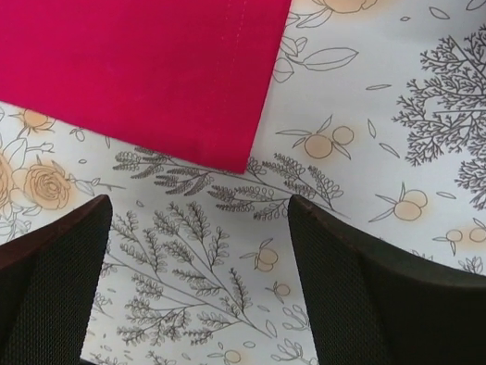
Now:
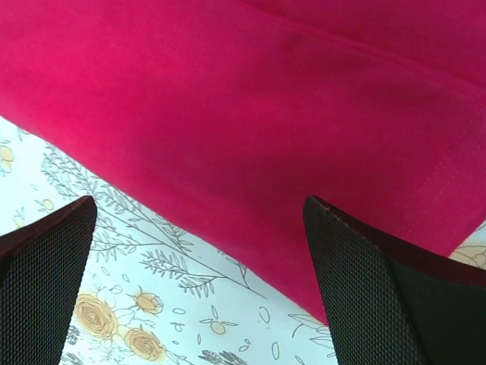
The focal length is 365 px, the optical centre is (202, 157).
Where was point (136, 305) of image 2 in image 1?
[25, 126]
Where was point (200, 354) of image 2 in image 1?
[114, 163]
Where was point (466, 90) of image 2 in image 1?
out of view
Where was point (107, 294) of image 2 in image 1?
out of view
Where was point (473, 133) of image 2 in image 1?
out of view
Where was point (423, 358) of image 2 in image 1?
on the gripper
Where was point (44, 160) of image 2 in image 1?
out of view
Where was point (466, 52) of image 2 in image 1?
out of view
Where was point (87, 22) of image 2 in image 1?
out of view
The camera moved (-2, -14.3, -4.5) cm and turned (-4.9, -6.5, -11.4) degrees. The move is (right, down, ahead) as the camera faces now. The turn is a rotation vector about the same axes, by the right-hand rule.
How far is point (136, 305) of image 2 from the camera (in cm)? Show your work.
Same point in image 1: (25, 126)
Lens distortion: small
Corrected for the turn = (25, 126) rotated by (4.9, 6.5, 11.4) degrees = (83, 67)
Parallax in y = 67 - 305 = -238 px
Pixels from centre = 67 - 157 = -90 px
Depth = (focal length * move down - pixels from centre * move ahead) / parallax = (365 * (-14.3) - (-90) * (-4.5)) / (-238) = (-5219.5 - 405) / (-238) = -5624.5 / (-238) = 23.6 cm
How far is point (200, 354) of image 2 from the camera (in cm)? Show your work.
Same point in image 1: (114, 163)
Lens distortion: small
Corrected for the turn = (114, 163) rotated by (4.9, 6.5, 11.4) degrees = (160, 119)
Parallax in y = 119 - 354 = -235 px
Pixels from centre = 119 - 157 = -38 px
Depth = (focal length * move down - pixels from centre * move ahead) / parallax = (365 * (-14.3) - (-38) * (-4.5)) / (-235) = (-5219.5 - 171) / (-235) = -5390.5 / (-235) = 22.9 cm
